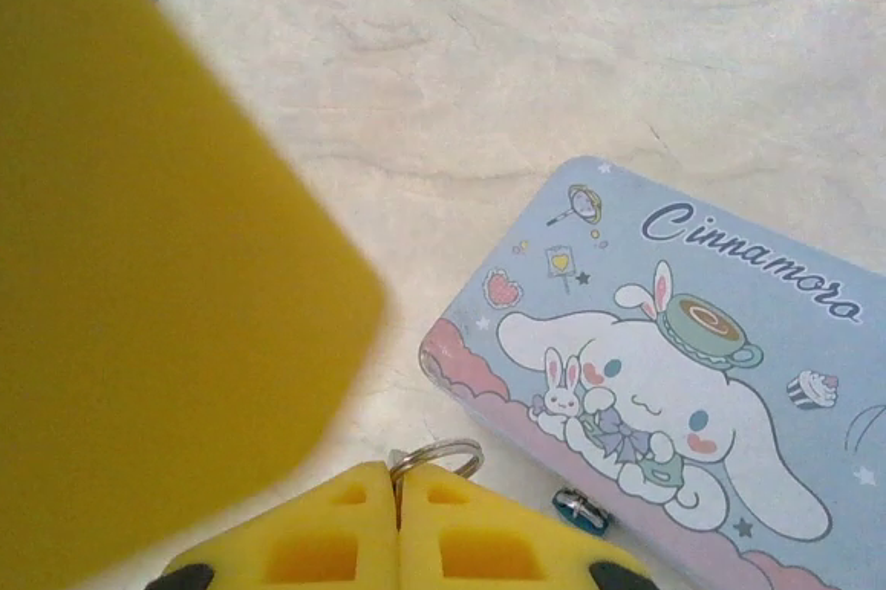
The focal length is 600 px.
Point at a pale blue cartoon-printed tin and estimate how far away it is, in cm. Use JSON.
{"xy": [669, 350], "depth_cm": 23.1}
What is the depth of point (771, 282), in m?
0.229
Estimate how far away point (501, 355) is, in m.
0.252
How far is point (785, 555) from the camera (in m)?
0.191
